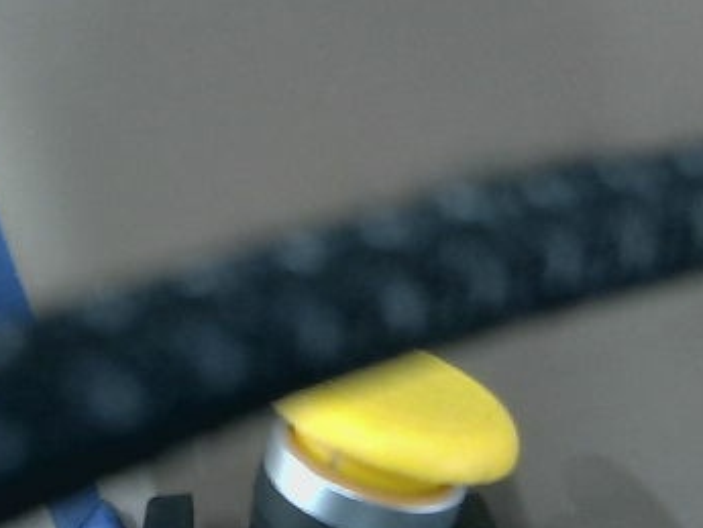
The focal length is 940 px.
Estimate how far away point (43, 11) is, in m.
0.166
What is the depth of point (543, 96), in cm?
16.8
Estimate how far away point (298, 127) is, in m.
0.169
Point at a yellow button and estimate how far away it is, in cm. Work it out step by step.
Location: (408, 427)
Edges: (314, 461), (501, 402)
Apparent size = sqrt((501 - 314)^2 + (461 - 402)^2) = 196 px
Actual size: about 2.9 cm
Distance = focal length * actual size / apparent size = 940 * 2.9 / 196 = 13.9 cm
